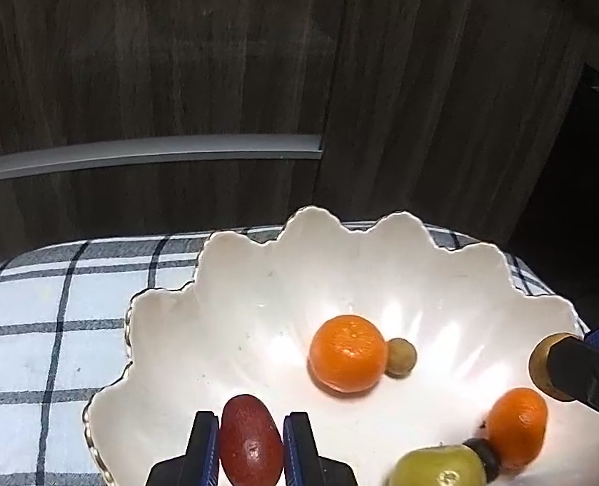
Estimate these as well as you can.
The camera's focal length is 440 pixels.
Say which is nearer to the lens: the small brown fruit at <402, 358> or pixel <457, 71>.
the small brown fruit at <402, 358>

distance from camera to the dark red oval fruit at <250, 453>?
10.6 cm

ok so pixel <181, 83> and the white scalloped bowl at <426, 285>, which one is further away from the camera in this shot
pixel <181, 83>

How far off is pixel <276, 434> from whoever took this picture?
11.4 cm

quick q: pixel <526, 213> farther from cam than pixel <107, 68>?
yes

Give me the range from the camera to pixel <363, 102>.
59.8 cm

